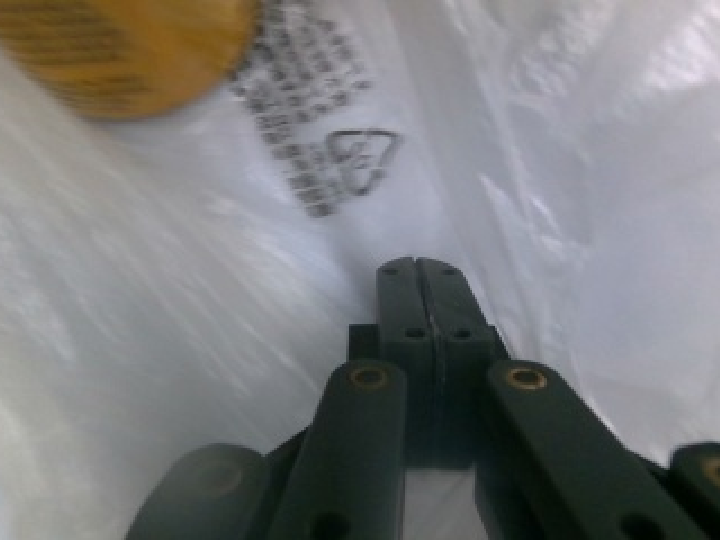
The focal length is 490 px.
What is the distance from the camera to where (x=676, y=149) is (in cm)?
13.2

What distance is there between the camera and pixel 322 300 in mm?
129

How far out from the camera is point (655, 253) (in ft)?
0.447

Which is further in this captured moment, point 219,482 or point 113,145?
point 113,145

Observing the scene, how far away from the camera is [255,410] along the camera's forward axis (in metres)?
0.125

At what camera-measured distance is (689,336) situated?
13.7 cm

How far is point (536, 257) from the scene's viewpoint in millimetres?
135

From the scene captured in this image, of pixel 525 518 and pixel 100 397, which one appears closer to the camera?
pixel 525 518

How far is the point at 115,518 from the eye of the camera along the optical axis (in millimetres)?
126

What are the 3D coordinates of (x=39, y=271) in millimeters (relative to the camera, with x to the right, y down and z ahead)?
(-72, 0, 112)

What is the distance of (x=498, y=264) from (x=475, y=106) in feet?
0.141

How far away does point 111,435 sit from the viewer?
12.5cm

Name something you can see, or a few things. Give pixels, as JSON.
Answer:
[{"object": "bottle", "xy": [109, 52]}]

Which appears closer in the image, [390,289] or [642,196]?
[390,289]

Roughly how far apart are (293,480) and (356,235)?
0.080 metres

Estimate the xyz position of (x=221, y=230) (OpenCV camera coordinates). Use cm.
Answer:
(-3.5, -1.0, 12.4)

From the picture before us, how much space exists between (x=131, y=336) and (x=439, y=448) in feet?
0.261

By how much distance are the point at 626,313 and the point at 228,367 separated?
0.366 ft
